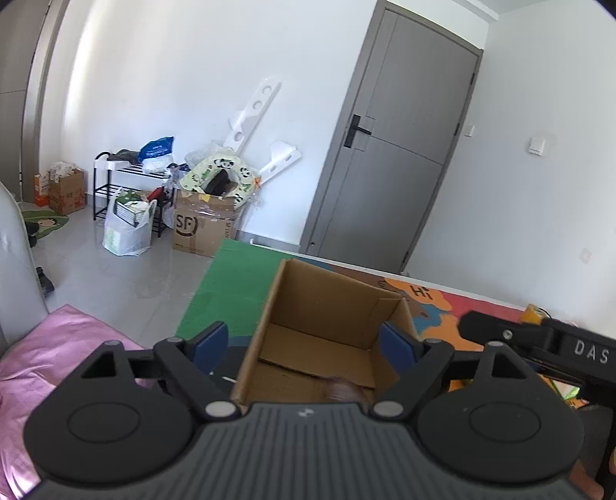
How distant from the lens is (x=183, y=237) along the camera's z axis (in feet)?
5.55

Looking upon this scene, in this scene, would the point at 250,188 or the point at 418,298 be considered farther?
the point at 250,188

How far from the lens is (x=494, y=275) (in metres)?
1.22

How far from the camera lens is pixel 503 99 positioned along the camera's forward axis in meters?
1.24

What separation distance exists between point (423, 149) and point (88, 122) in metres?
2.54

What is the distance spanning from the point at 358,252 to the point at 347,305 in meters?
1.85

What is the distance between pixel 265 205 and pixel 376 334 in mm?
1703

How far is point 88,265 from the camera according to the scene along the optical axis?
1.34 m

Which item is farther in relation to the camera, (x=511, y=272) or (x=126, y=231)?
(x=126, y=231)

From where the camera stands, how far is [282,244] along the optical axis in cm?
209.1

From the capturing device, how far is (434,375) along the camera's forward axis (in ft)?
0.24

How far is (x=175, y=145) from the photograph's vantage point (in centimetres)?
172.3

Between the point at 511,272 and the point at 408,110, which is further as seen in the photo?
the point at 408,110

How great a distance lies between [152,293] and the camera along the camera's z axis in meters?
1.35

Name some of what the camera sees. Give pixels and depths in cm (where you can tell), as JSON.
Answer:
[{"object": "open cardboard box", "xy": [293, 300], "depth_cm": 34.5}, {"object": "SF carton", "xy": [200, 227], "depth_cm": 166.8}, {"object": "white bag", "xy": [127, 227], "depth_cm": 145.5}, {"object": "rack", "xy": [111, 187]}, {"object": "grey door", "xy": [400, 162], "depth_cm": 184.0}, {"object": "pink cloth", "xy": [50, 346]}]

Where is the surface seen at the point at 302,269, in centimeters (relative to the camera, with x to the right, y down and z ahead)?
(-0.3, 1.3, 32.9)

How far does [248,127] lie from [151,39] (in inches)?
41.29

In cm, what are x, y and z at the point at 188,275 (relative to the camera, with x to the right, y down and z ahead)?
(-67.5, 10.5, 157.6)
